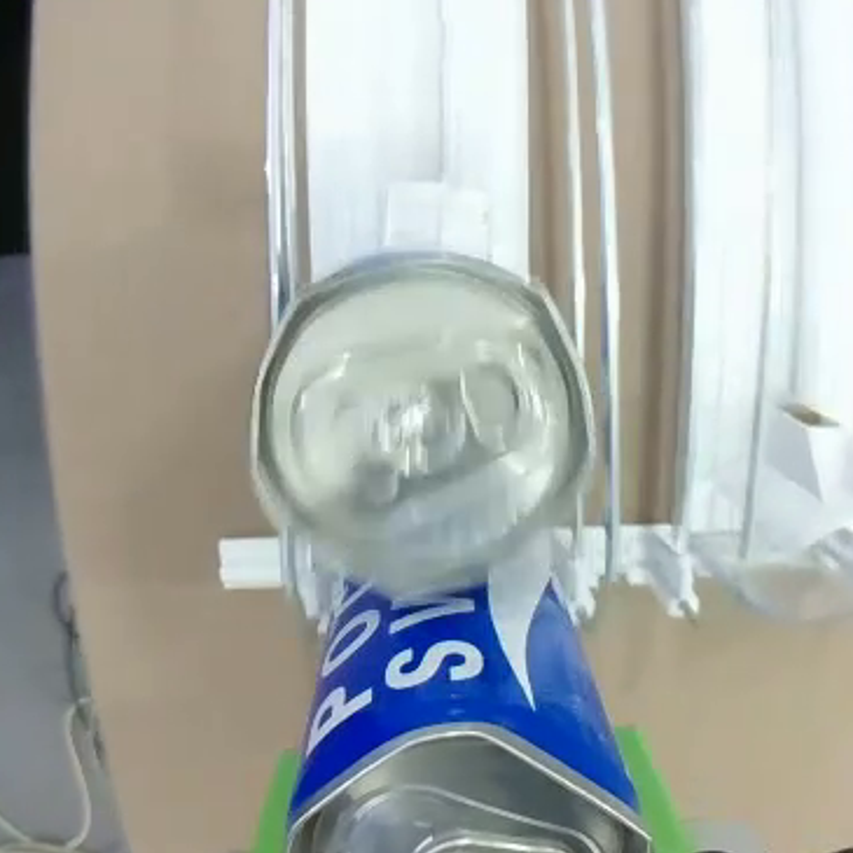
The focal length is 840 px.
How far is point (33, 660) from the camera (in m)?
1.253
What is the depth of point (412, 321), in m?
0.118
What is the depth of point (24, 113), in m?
0.646
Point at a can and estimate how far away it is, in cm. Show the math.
Pixel: (466, 835)
Endpoints: (290, 808), (616, 743)
Span in the image = sqrt((616 - 290)**2 + (808 - 743)**2) = 332 px
Actual span ~ 4.6 cm
Depth = focal length * actual span / span in the image = 840 * 4.6 / 332 = 11.6 cm
